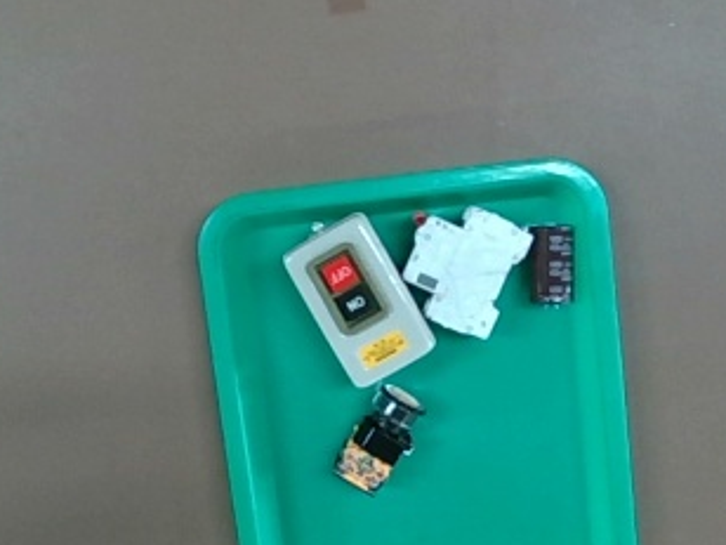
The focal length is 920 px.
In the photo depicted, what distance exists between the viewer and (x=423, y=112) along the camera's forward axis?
60.4 centimetres

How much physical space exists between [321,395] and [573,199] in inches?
8.33

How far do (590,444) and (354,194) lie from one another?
234mm

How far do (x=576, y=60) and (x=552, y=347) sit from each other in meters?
0.19

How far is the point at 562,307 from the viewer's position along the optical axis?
60.7 cm

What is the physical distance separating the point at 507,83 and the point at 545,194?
3.03 inches

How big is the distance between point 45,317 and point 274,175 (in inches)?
7.15

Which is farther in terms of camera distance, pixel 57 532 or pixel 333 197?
pixel 57 532

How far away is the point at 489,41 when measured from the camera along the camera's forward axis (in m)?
0.60

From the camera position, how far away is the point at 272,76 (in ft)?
1.98

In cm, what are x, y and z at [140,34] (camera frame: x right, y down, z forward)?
(-14.4, -15.4, 60.1)

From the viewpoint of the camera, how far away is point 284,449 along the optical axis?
62.2 centimetres

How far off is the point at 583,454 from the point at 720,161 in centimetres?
21.8

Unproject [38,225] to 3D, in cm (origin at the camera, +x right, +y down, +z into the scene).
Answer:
(-21.5, -3.1, 61.3)

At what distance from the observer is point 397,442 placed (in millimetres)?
594

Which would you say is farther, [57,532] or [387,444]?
[57,532]

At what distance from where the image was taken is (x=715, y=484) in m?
0.62

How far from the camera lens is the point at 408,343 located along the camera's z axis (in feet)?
1.87

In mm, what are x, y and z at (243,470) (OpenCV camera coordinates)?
(-78, 131, 603)

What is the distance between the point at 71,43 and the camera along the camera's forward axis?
1.976ft
